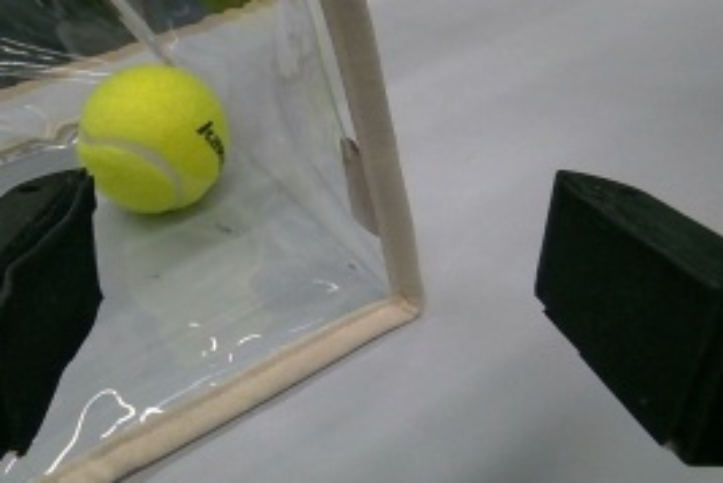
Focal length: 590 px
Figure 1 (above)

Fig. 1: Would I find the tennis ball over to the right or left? left
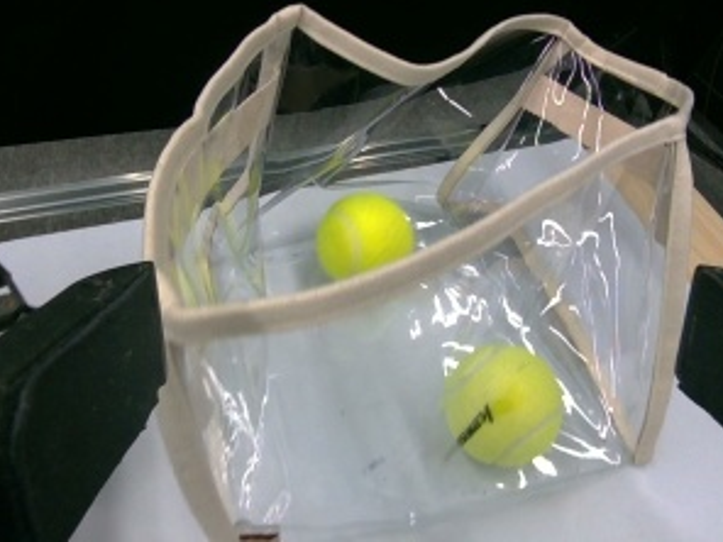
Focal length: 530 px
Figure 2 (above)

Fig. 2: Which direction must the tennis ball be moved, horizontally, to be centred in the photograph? left
